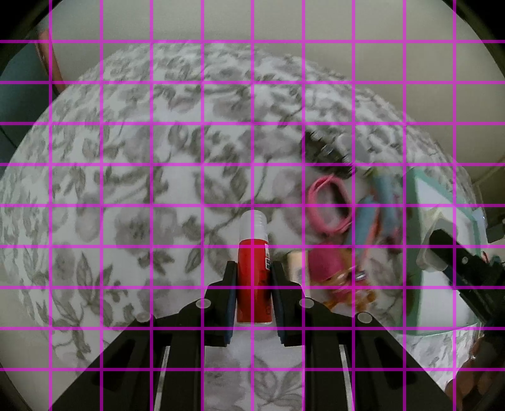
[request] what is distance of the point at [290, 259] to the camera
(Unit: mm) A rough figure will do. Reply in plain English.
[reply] Its depth is about 154 millimetres.
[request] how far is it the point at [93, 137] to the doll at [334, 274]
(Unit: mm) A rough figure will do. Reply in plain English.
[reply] About 349 millimetres apart.
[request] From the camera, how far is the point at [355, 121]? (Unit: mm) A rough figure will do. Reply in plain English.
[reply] Estimated at 256 millimetres.
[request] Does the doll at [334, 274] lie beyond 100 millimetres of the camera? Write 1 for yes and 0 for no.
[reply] 1
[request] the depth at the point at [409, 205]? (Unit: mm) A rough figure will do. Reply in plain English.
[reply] Close to 201 millimetres.
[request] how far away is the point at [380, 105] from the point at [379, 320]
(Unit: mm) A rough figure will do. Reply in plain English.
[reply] About 417 millimetres, straight-line.
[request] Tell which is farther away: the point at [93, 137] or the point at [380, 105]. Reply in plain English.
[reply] The point at [380, 105] is deeper.
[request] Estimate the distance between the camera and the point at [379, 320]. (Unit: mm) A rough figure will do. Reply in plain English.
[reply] That's 156 millimetres.
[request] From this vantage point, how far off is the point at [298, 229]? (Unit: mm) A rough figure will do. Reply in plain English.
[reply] Roughly 183 millimetres from the viewpoint.
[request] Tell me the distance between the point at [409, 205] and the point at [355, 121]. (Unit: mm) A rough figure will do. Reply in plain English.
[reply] Estimated: 158 millimetres.
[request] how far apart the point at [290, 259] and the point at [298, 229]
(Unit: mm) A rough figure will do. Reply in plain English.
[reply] I get 39 millimetres.
